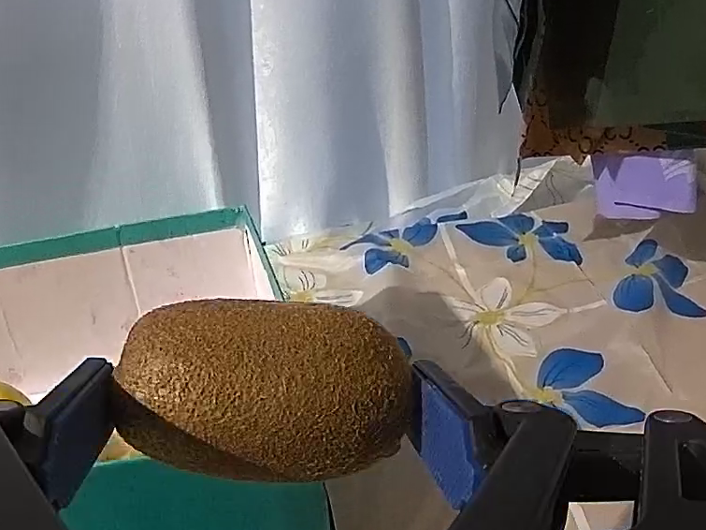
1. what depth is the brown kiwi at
4.6 in.
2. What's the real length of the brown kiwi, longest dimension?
2.2 in.
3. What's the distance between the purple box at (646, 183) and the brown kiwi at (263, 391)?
15.4 in.
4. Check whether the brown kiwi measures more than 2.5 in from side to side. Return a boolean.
False
